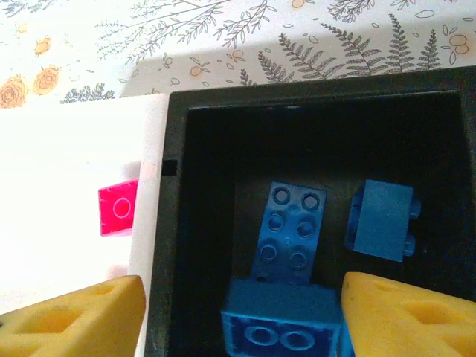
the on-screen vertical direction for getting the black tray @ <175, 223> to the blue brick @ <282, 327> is down
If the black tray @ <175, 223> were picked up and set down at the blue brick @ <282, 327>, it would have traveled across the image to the right.
